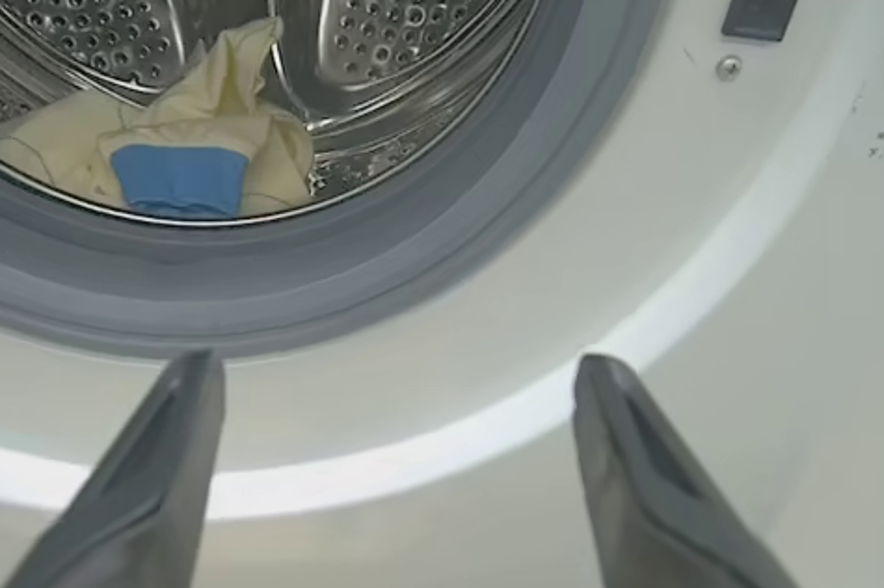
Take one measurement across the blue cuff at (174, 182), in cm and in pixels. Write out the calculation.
Real span ≈ 5.9 cm
Edges: (119, 181), (242, 184)
Span in pixels = √((242 − 119)² + (184 − 181)²) = 123 px
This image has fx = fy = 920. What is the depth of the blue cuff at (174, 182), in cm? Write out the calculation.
Distance from the camera = focal length × real span / span in pixels = 920 × 5.9 / 123 = 44.1 cm
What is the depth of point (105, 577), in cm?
7.9
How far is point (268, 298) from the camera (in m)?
0.359
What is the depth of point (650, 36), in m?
0.309
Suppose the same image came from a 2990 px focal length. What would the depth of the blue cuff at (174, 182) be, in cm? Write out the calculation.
Distance from the camera = focal length × real span / span in pixels = 2990 × 5.9 / 123 = 143.4 cm
